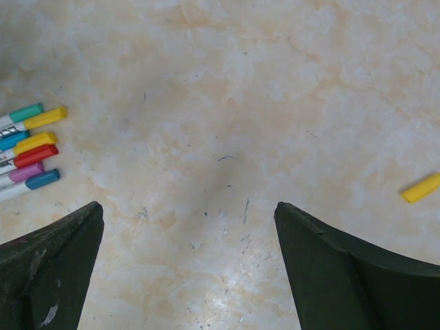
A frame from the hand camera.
Question: What is the Euclidean distance from the gripper fingertips to the loose yellow cap located at [424, 187]?
(A) 0.252 meters
(B) 0.387 meters
Answer: A

